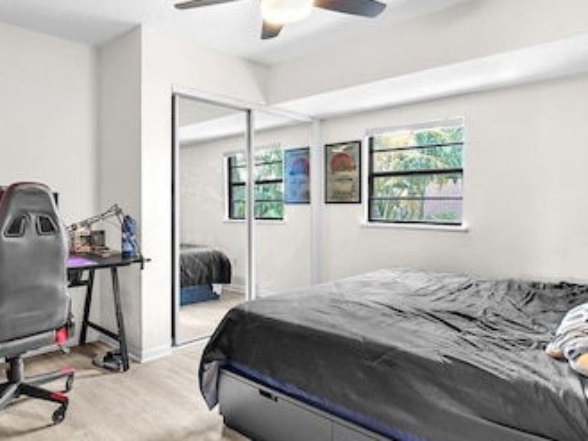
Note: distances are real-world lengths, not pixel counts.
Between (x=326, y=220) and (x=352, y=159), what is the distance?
0.72 meters

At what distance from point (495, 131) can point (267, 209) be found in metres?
2.37

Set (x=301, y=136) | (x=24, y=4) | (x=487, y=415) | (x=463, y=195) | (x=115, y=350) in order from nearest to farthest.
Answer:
(x=487, y=415) < (x=24, y=4) < (x=115, y=350) < (x=463, y=195) < (x=301, y=136)

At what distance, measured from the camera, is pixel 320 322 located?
2.23 m

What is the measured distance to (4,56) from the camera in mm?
3158

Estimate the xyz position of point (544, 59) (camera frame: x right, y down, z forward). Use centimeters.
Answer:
(162, -107, 334)

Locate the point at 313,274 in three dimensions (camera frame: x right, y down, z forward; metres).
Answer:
(0.17, 0.60, 5.14)

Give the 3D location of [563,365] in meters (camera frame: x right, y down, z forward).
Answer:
(0.93, 0.52, 1.80)

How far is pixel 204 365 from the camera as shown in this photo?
2.45 m

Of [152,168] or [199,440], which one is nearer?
[199,440]

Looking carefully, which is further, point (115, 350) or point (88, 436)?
point (115, 350)

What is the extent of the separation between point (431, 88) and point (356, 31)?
0.81m

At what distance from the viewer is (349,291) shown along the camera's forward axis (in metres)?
3.00

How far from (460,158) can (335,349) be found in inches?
112

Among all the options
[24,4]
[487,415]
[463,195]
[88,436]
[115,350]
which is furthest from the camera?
[463,195]

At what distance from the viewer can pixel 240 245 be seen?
4627 millimetres

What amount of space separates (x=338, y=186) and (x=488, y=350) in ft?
10.5

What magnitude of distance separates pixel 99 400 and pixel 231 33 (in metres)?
2.88

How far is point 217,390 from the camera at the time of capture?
8.12ft

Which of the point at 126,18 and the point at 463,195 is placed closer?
the point at 126,18

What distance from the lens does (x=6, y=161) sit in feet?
10.4

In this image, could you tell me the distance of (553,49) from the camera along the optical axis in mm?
3128

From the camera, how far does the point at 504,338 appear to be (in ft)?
7.04
